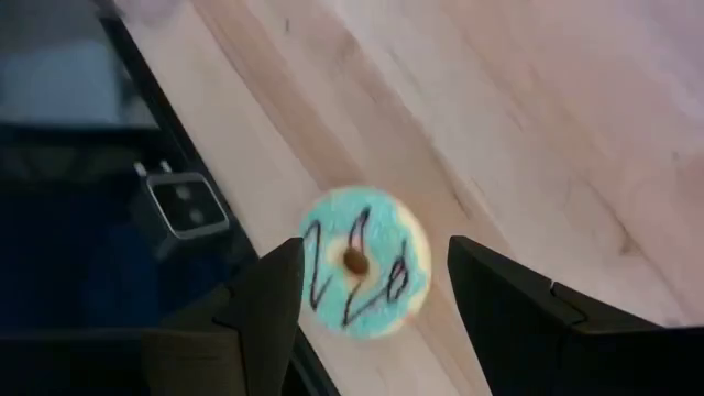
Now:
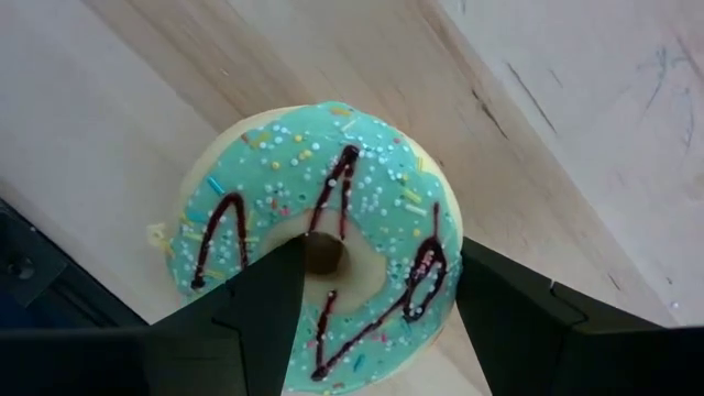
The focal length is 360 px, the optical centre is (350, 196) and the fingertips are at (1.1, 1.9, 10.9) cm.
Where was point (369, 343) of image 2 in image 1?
[370, 311]
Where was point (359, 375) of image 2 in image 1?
[364, 327]
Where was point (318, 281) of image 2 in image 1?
[353, 275]
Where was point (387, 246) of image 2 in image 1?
[380, 258]
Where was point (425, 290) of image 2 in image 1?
[397, 285]
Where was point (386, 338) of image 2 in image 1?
[378, 310]
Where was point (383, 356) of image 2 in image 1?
[376, 320]
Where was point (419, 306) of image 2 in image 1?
[394, 294]
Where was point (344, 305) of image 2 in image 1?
[362, 289]
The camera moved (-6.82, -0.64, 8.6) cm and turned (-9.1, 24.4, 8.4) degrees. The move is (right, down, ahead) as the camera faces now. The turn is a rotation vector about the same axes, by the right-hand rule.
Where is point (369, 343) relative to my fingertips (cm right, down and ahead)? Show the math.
In image 1: (370, 311)
Lens distortion: small
With the camera's turn undone = (370, 311) rotated by (9.1, -24.4, -8.4) degrees = (226, 262)
Shift in x = 226 - 369 = -143 px
Pixels from centre = 226 - 350 = -124 px
Depth = (focal length · move right - pixels from centre · move ahead) / shift = (360 · (-6.82) - (-124) · 8.6) / (-143) = (-2455.2 - (-1066.4)) / (-143) = -1388.8 / (-143) = 9.7 cm
Right of the camera = (x - centre x) · depth / focal length = (369 - 350) · 9.7 / 360 = 0.5 cm
Down from the camera = (y - centre y) · depth / focal length = (343 - 196) · 9.7 / 360 = 4.0 cm
From the fingertips = (right, down, depth) - fingertips = (0.5, 4.0, 9.7) - (1.1, 1.9, 10.9) = (-0.6, 2.1, -1.2) cm
Would closing now pinch that exact spot? maybe
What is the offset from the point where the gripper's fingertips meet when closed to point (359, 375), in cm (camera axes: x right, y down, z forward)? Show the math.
In image 1: (364, 327)
Lens distortion: small
With the camera's turn undone = (364, 327) rotated by (9.1, -24.4, -8.4) degrees = (223, 279)
Shift in x = 223 - 359 = -136 px
Pixels from centre = 223 - 350 = -127 px
Depth = (focal length · move right - pixels from centre · move ahead) / shift = (360 · (-6.82) - (-127) · 8.6) / (-136) = (-2455.2 - (-1092.2)) / (-136) = -1363 / (-136) = 10.0 cm
Right of the camera = (x - centre x) · depth / focal length = (359 - 350) · 10.0 / 360 = 0.2 cm
Down from the camera = (y - centre y) · depth / focal length = (375 - 196) · 10.0 / 360 = 5.0 cm
From the fingertips = (right, down, depth) - fingertips = (0.2, 5.0, 10.0) - (1.1, 1.9, 10.9) = (-0.9, 3.1, -0.9) cm
Would closing now pinch that exact spot? no
